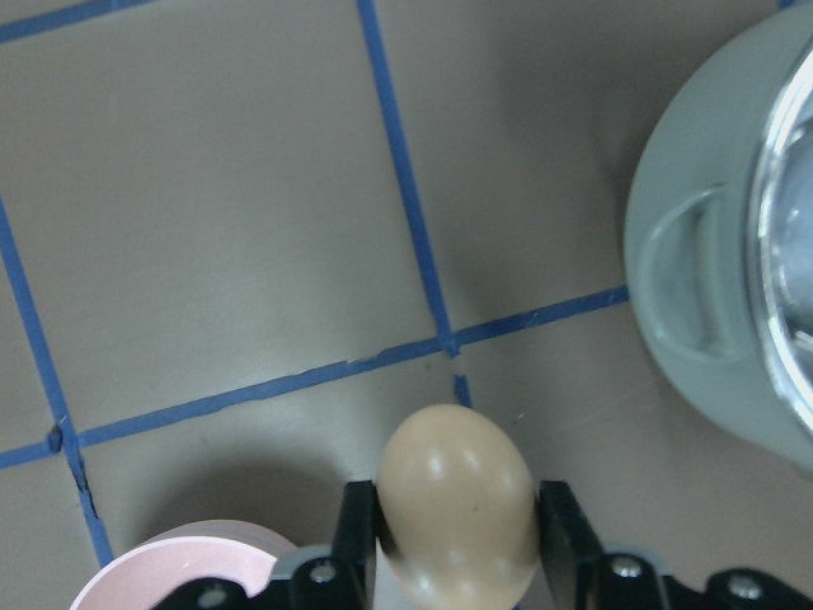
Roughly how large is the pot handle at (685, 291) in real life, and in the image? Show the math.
Real span ≈ 6.4 cm
Endpoints: (681, 204), (689, 359)
Span in pixels = √((689 − 681)² + (359 − 204)²) = 155 px
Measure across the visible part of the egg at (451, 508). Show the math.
Real span ≈ 3.9 cm
Endpoints: (384, 515), (534, 501)
Span in pixels = √((534 − 384)² + (515 − 501)²) = 151 px
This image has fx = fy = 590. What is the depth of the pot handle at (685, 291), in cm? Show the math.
Depth = focal length × real span / span in pixels = 590 × 6.4 / 155 = 24.4 cm
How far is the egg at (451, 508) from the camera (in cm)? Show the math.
Depth = focal length × real span / span in pixels = 590 × 3.9 / 151 = 15.2 cm
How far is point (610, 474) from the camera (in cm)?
37.3
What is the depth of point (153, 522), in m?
0.367
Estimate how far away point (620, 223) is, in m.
0.359
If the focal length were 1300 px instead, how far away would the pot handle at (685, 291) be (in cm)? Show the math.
Depth = focal length × real span / span in pixels = 1300 × 6.4 / 155 = 53.7 cm
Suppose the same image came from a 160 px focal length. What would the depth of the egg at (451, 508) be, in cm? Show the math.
Depth = focal length × real span / span in pixels = 160 × 3.9 / 151 = 4.1 cm
